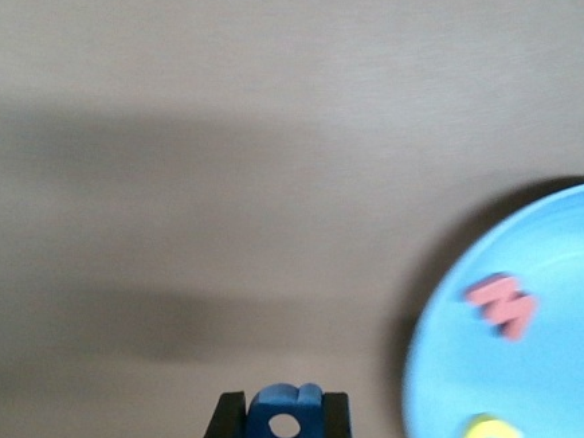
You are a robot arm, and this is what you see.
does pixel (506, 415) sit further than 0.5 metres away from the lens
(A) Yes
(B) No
(B)
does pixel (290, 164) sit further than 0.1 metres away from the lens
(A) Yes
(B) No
(A)
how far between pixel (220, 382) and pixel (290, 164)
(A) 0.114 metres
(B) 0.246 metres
(A)
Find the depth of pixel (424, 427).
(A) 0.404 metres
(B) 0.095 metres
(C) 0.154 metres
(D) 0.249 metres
(D)
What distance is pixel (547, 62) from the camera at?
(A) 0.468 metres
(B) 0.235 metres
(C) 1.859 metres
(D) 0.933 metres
(B)
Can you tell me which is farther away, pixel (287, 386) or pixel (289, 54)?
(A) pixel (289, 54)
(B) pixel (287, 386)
(A)
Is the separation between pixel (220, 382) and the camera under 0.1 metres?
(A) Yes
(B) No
(B)
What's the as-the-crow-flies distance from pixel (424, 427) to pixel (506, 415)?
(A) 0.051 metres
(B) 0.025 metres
(A)
